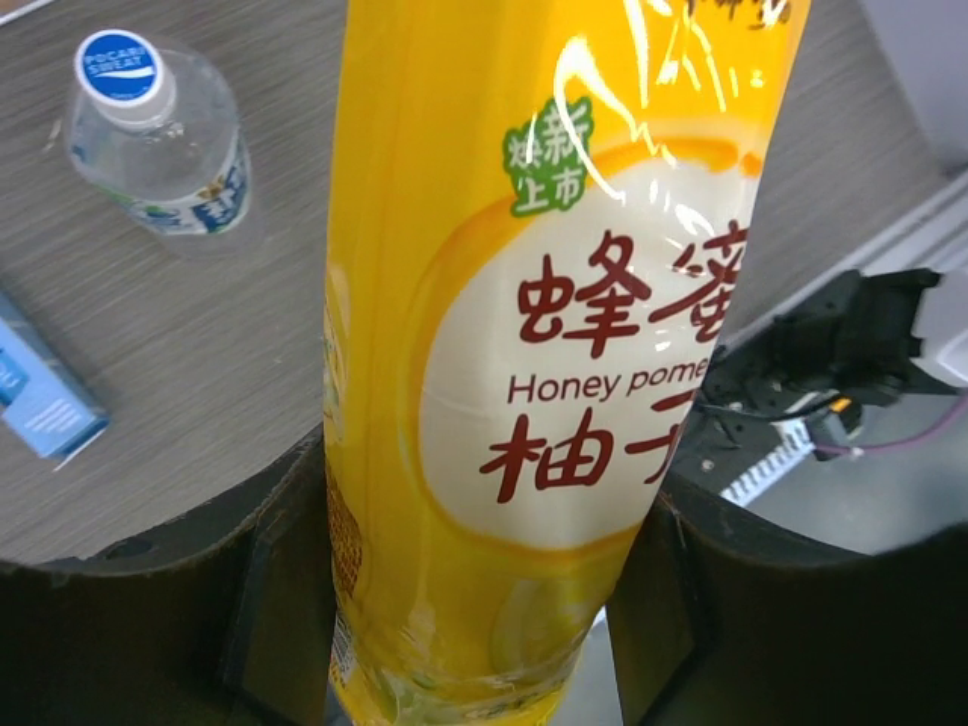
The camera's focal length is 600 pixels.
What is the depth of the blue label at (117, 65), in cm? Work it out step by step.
Actual size ≈ 2.4 cm
Endpoints: (117, 34), (117, 100)
Size in pixels = 100 − 34 = 66 px
Distance = focal length × actual size / size in pixels = 600 × 2.4 / 66 = 21.8 cm
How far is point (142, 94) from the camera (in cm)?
21.8
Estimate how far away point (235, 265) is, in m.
0.410
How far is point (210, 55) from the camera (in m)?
0.409
